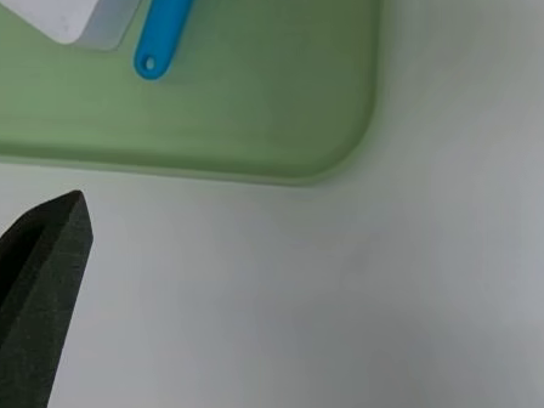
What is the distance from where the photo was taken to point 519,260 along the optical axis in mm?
296

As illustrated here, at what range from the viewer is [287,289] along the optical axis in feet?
1.073

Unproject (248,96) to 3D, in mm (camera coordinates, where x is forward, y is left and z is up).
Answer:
(321, 9, 43)

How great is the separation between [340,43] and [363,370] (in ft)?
0.433

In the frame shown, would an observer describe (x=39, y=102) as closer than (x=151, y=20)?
No

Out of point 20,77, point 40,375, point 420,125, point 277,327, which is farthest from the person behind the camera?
point 20,77

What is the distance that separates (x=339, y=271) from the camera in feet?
1.047

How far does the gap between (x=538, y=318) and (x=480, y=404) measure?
1.68 inches

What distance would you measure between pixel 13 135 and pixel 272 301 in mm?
137

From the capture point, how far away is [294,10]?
1.021 feet

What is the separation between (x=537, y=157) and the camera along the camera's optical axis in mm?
289

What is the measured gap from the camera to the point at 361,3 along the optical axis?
303 mm

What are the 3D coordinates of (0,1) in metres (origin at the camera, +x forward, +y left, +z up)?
(0.317, 0.104, 0.078)

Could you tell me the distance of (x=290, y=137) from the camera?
0.318 meters

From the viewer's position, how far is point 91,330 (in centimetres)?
36.0

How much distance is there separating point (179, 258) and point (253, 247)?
0.113ft

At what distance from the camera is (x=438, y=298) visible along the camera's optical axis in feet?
1.008

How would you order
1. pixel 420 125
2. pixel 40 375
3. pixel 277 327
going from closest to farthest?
pixel 40 375 → pixel 420 125 → pixel 277 327

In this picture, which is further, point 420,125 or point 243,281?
point 243,281

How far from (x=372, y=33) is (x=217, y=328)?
13.8cm

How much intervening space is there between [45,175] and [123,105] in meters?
0.050

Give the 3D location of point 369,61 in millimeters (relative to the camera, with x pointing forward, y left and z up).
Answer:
(304, -38, 54)

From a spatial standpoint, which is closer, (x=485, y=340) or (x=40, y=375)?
(x=40, y=375)
